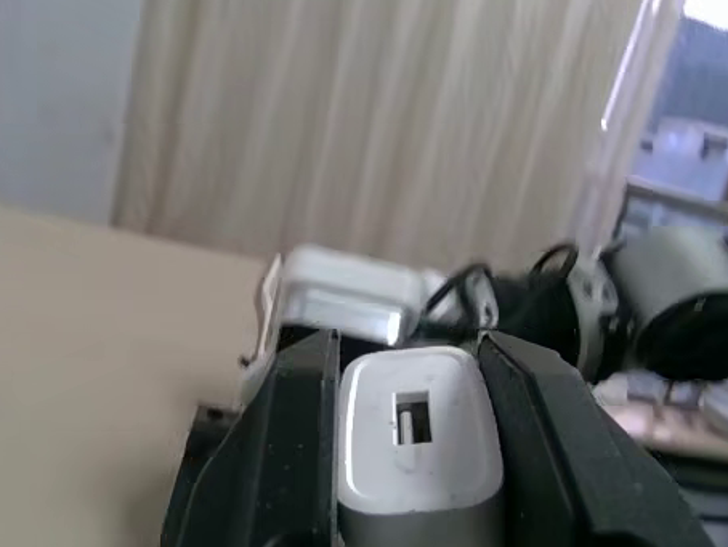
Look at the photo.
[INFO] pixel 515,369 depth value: 82 mm
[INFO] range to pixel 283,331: 196 mm
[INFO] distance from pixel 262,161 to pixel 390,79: 326 mm
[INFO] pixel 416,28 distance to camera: 1358 mm
